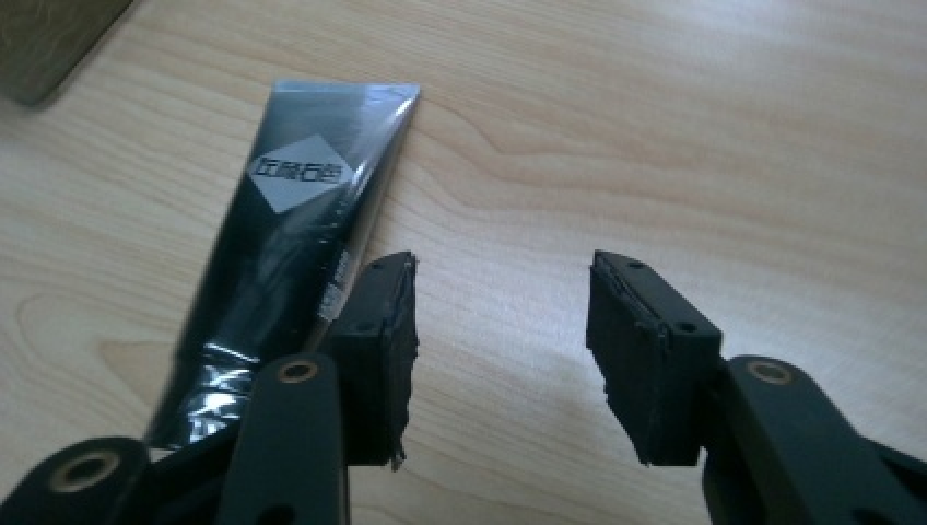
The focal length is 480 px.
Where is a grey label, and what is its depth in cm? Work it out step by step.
Position in the image: (304, 169)
Edge pixels: (261, 189), (335, 152)
Size in pixels = sqrt((335 - 261)**2 + (189 - 152)**2) = 83 px
Physical size ~ 2.8 cm
Distance = focal length * physical size / size in pixels = 480 * 2.8 / 83 = 16.2 cm
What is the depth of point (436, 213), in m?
0.17
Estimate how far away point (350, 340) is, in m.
0.07
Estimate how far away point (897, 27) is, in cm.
17.5
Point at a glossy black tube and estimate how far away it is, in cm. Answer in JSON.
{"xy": [294, 235], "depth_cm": 14.6}
